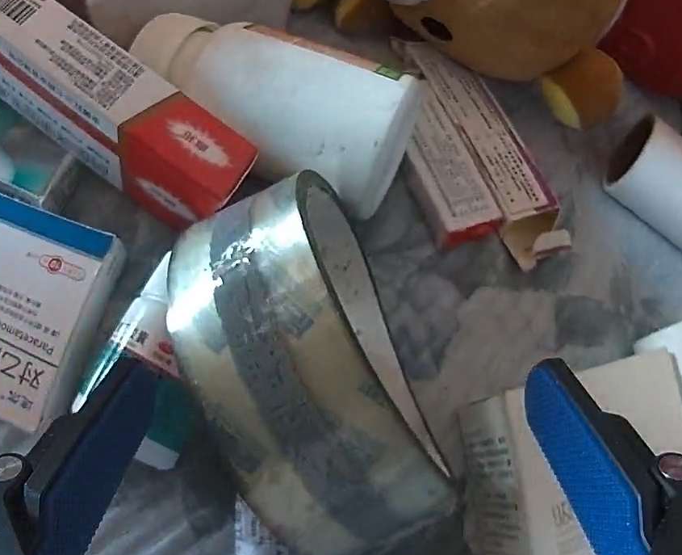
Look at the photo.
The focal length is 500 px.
Is the surface at 64,367 nearer the camera than the tape roll at 303,382, or is it the reverse?
The tape roll at 303,382
How far back from the lens is the surface at 70,81?
123 mm
Where along the depth axis is the surface at 530,208, counting from the camera?
184 mm
Tell me how far into the scene the surface at 597,163 sits, measured from the camera.
224 mm
I need to know which is nearer the camera, the surface at 306,359 or the surface at 68,531.
The surface at 68,531
What depth would a depth sensor at the camera report for the surface at 21,359?
130 mm
So how far is the tape roll at 303,382 from the surface at 70,81?
108 mm
